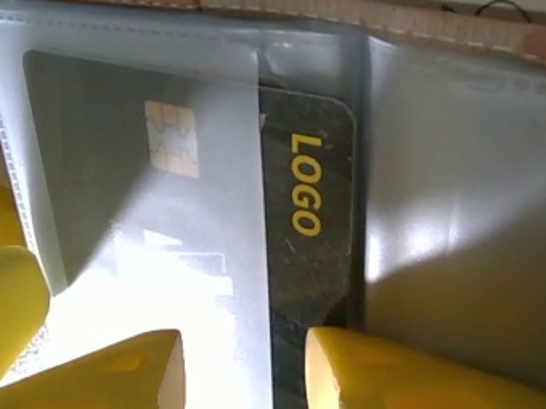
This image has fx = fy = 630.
Getting the fingertips onto the dark credit card seen at x=305, y=185 requires moving 0.7 cm to the right, 2.9 cm up and 0.2 cm forward.
